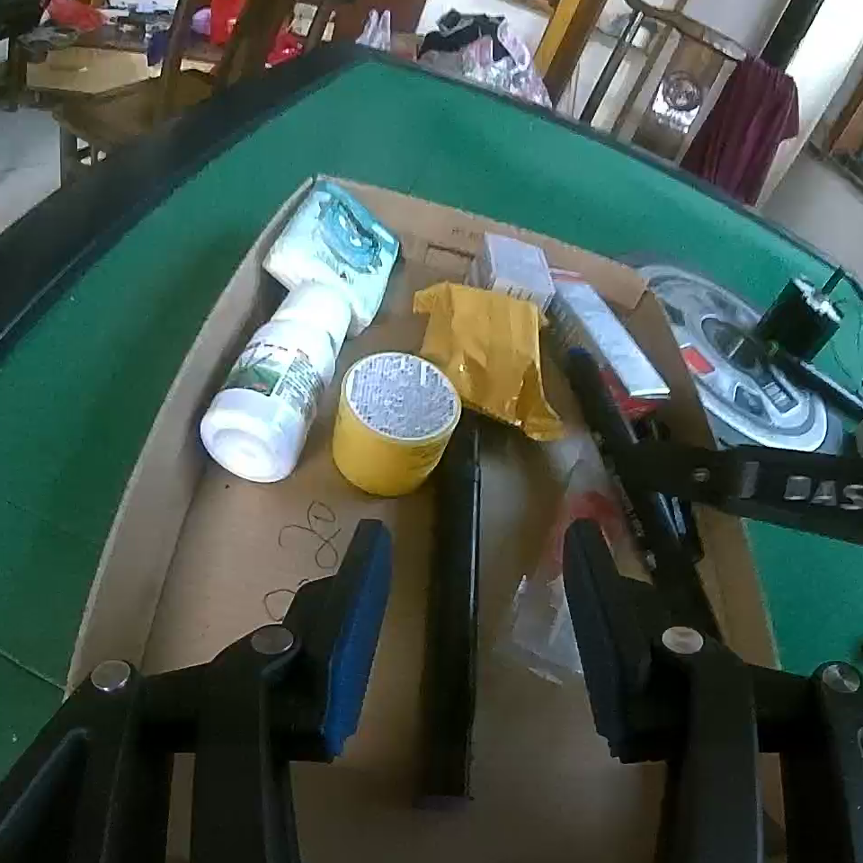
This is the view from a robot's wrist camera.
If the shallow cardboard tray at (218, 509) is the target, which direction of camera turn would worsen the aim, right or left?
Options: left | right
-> right
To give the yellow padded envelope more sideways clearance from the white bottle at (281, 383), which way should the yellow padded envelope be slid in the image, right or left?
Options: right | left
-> right
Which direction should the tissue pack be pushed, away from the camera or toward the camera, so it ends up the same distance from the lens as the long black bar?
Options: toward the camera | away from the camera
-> toward the camera
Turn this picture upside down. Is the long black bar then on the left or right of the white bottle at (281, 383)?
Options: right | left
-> left
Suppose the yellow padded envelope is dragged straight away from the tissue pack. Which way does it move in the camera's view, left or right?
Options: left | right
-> right
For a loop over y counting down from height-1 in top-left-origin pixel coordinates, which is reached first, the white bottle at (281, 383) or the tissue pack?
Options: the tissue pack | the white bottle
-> the white bottle
